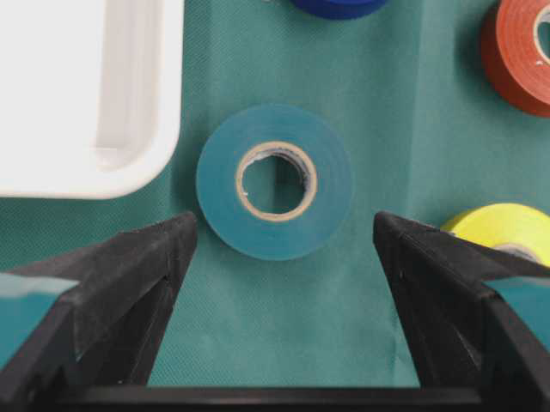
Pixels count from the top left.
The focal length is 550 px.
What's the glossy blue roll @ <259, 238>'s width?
About 7.1 cm
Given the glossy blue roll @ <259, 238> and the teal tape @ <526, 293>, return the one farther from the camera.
The glossy blue roll
